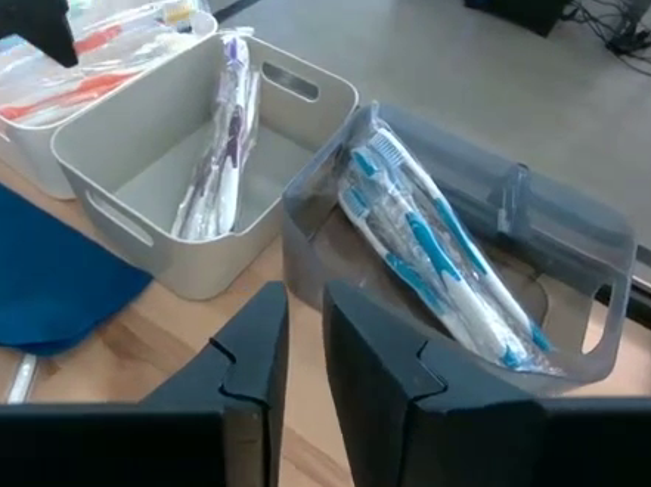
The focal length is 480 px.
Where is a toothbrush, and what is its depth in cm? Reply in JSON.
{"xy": [384, 143], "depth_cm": 34.4}
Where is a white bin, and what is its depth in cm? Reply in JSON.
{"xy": [129, 151], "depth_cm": 37.3}
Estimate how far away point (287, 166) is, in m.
0.414
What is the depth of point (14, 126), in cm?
31.2
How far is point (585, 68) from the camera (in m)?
2.199
